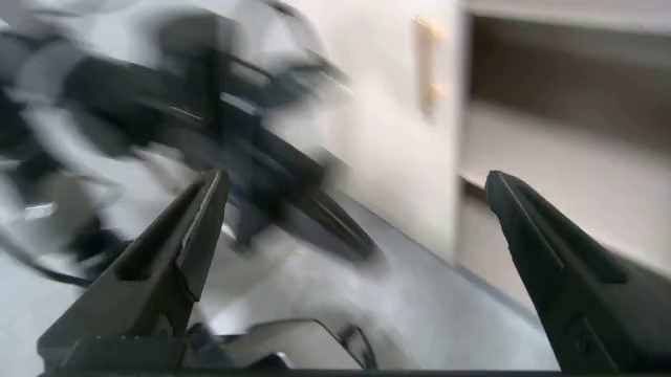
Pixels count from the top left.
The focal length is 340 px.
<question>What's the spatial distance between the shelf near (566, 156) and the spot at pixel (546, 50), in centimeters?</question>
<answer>33.2 cm.</answer>
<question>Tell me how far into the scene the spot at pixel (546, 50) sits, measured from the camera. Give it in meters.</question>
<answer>0.809 m.</answer>
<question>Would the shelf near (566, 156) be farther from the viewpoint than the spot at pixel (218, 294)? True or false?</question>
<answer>False.</answer>
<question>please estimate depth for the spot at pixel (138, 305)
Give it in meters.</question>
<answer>0.070 m.</answer>
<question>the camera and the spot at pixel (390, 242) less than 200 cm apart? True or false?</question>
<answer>True.</answer>
